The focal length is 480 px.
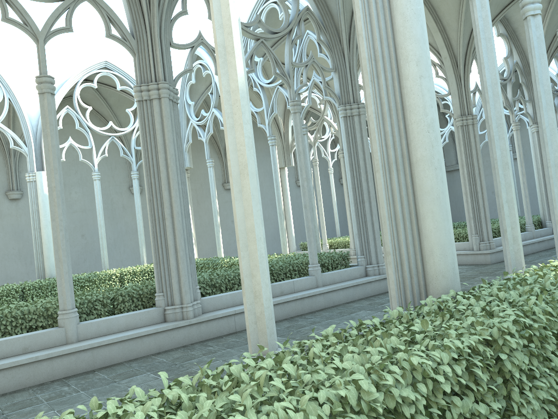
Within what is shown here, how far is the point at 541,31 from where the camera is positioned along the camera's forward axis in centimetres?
594

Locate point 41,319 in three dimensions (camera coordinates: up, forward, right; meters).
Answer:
(-1.54, 6.76, -3.33)

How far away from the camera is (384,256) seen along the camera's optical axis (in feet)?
14.1

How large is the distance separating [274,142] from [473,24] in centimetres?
794

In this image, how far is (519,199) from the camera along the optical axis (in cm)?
2499

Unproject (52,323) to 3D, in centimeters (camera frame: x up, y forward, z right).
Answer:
(-162, 688, -322)

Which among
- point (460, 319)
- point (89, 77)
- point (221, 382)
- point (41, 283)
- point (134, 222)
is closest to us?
point (221, 382)

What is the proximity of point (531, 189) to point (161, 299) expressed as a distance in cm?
2258

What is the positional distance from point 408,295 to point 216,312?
14.7ft

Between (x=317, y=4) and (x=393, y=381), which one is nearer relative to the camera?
(x=393, y=381)

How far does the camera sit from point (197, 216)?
22231 mm

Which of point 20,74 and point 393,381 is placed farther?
point 20,74

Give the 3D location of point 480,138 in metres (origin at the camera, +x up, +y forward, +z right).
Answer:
(3.86, 26.44, 11.02)

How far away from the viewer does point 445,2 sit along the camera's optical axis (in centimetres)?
1266

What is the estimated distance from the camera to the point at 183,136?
16662 mm

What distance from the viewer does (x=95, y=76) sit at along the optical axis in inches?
681

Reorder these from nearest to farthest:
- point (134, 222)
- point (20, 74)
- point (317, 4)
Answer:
point (317, 4) → point (20, 74) → point (134, 222)

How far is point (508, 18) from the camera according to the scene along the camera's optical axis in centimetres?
1546

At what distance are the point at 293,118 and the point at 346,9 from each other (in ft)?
9.16

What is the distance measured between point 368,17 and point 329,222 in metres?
23.6

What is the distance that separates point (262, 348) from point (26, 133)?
1414 centimetres

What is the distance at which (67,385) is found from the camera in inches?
227

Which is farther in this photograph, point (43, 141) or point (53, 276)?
point (53, 276)
